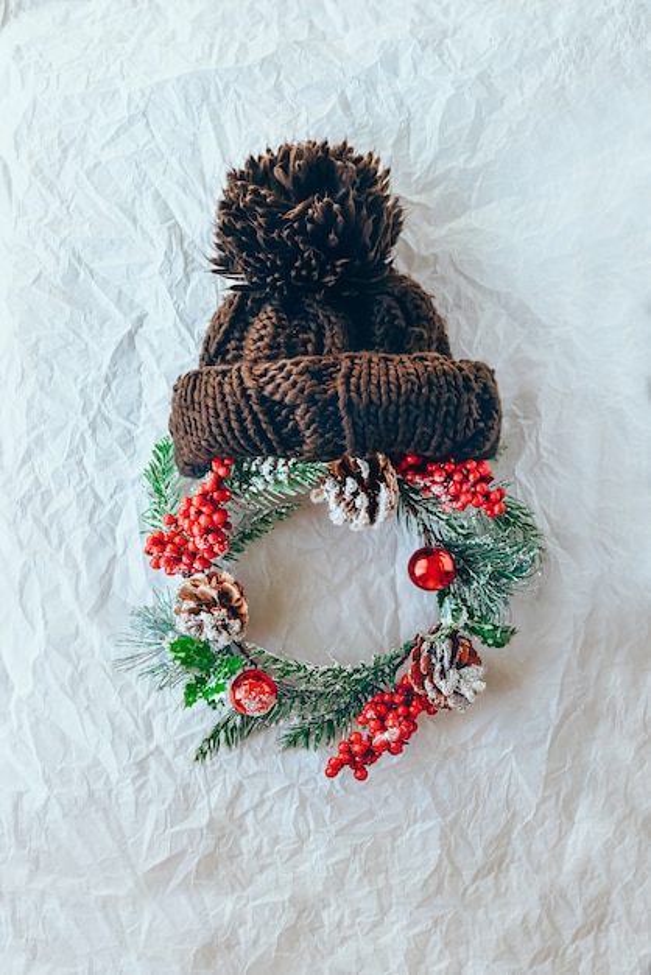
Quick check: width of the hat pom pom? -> That'd be about 128 mm.
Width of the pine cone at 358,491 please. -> Looks like 60 mm.
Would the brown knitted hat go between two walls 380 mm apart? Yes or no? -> Yes
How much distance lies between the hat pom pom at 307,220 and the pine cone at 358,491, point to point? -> The distance is about 194 mm.
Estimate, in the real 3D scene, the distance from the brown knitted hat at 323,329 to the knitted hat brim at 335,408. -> Approximately 81 mm.
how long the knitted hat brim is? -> Around 222 mm long.
